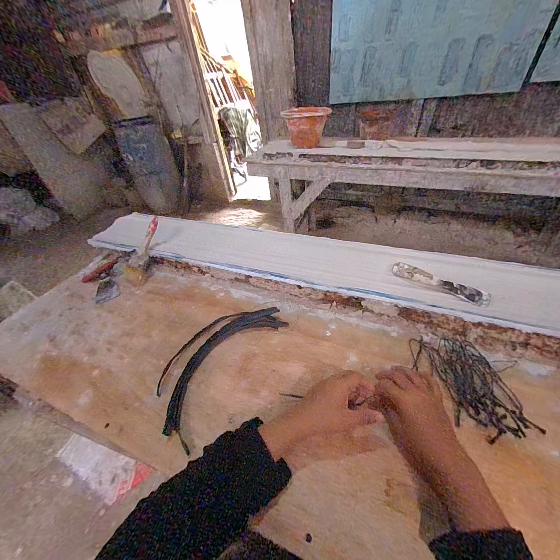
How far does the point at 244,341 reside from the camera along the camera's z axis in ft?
1.64

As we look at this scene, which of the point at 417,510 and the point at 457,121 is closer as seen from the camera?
the point at 417,510

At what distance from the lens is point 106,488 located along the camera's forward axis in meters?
0.98

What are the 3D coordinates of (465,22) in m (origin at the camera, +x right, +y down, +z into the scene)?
(1.098, -1.529, 1.405)

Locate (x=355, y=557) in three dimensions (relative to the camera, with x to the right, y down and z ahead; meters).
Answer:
(0.089, 0.327, 0.279)

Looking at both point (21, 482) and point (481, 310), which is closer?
point (481, 310)

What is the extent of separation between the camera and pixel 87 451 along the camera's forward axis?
1.03m

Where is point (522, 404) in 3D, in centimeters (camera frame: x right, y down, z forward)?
(38.0, 19.5, 37.1)

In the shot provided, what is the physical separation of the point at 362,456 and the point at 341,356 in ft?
0.53

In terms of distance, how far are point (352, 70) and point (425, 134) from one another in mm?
732

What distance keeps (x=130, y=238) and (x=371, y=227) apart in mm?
2073

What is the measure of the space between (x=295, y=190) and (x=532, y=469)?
139.4 cm

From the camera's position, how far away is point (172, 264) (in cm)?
71.1

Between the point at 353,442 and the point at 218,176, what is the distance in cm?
280.3

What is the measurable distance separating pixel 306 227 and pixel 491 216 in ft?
4.84

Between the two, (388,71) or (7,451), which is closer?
(7,451)

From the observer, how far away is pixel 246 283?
61.5 cm

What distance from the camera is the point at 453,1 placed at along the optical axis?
1.37 m

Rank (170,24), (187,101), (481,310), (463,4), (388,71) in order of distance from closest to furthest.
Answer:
(481,310) → (463,4) → (388,71) → (170,24) → (187,101)

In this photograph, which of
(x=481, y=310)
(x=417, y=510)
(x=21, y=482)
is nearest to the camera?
(x=417, y=510)

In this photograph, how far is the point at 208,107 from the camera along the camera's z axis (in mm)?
2230

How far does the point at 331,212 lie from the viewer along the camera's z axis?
7.863 feet

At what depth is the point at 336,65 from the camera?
5.727 ft
